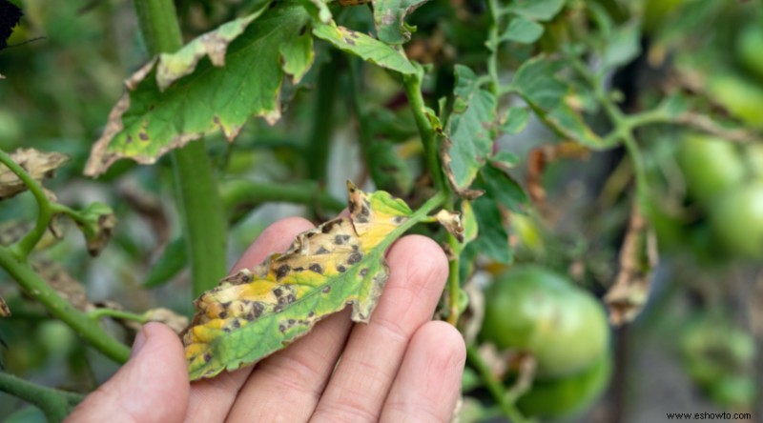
[request] I'm wondering how far the green tomato seen at (x=546, y=320) is from the plant branch seen at (x=425, y=129).
[reply] Around 0.226 meters.
[request] will need to grip the plant branch seen at (x=425, y=129), how wide is it
[reply] Around 0.004 meters.
[request] The length of the green leaf seen at (x=298, y=286) is what?
[reply] Around 0.086 meters.
[request] the green tomato seen at (x=546, y=320) broader than 0.087 meters
[reply] No.
[request] Need the farther of the plant branch seen at (x=425, y=129) and the green tomato seen at (x=546, y=320) from the camera.
[reply] The green tomato.
